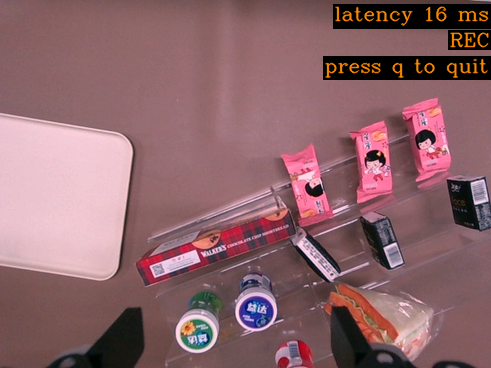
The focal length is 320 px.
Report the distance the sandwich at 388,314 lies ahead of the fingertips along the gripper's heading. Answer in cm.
19.7 cm
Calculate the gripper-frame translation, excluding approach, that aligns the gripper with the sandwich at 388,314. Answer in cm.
15.5 cm to the right, 10.3 cm down
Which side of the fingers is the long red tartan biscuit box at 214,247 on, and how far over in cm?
5.8 cm to the left
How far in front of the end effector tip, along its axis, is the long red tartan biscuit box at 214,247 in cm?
30.5 cm
